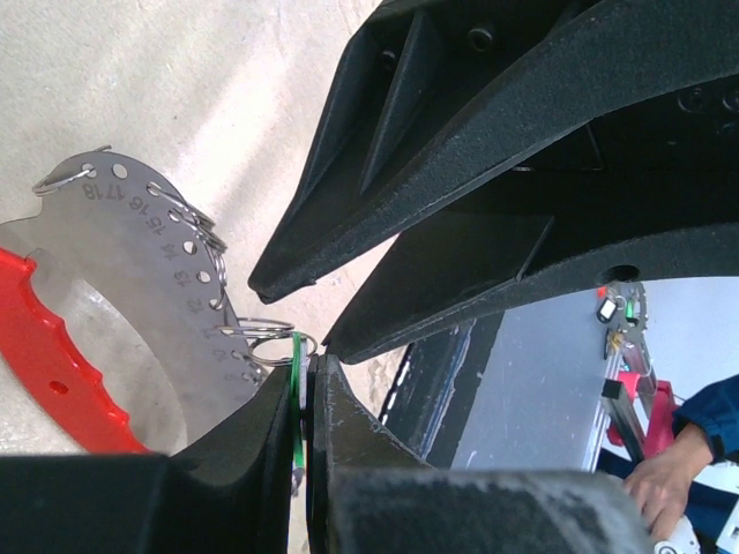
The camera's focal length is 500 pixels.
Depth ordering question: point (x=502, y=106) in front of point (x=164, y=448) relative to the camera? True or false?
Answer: True.
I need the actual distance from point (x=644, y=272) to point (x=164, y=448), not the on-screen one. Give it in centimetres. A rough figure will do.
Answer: 20 centimetres.
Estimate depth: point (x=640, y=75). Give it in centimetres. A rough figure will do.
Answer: 8 centimetres.
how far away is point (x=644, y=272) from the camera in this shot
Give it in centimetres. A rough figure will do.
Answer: 13 centimetres.
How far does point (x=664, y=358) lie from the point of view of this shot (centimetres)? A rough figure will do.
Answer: 237 centimetres.
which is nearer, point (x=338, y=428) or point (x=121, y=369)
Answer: Point (x=338, y=428).
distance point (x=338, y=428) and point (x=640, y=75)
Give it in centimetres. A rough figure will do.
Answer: 8 centimetres.
